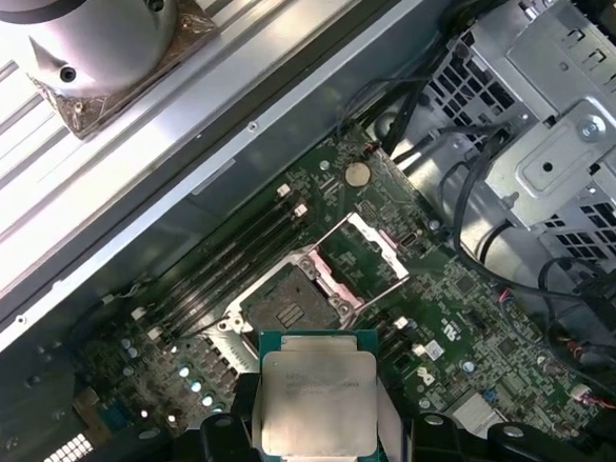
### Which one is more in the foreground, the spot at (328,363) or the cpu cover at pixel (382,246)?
spot at (328,363)

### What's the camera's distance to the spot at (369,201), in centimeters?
34.0

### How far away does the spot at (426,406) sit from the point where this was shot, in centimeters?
32.7

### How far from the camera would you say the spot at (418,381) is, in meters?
0.330

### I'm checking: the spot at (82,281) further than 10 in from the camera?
no

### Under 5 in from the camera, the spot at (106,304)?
no

